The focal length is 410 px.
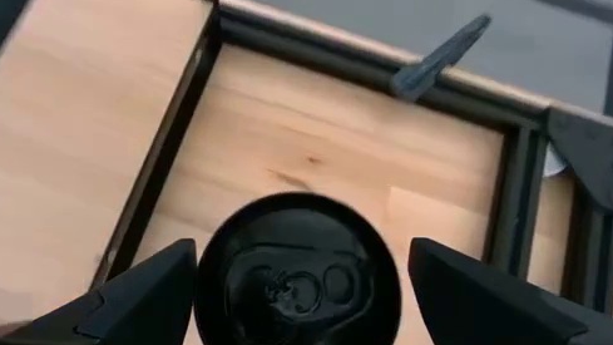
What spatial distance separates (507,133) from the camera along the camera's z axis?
0.311 metres

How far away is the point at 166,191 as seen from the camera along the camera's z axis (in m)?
0.264

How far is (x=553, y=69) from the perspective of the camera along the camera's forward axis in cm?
139.5

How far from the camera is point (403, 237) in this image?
281 millimetres

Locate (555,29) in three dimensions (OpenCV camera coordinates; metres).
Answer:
(0.826, -0.475, 1.440)

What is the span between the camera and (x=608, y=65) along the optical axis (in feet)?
4.691

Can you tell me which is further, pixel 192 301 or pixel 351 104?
pixel 351 104

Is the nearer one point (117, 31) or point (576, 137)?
point (117, 31)

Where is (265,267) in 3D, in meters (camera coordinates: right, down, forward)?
(-0.011, 0.024, 0.101)

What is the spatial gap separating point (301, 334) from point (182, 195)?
0.188 m

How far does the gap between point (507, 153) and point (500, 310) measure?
259 mm

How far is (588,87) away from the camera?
54.96 inches

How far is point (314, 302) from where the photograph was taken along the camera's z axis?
100 mm

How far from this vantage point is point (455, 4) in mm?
1414

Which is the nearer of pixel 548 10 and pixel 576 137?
pixel 576 137

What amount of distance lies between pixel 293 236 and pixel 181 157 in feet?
0.621

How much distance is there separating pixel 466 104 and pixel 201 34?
191 millimetres

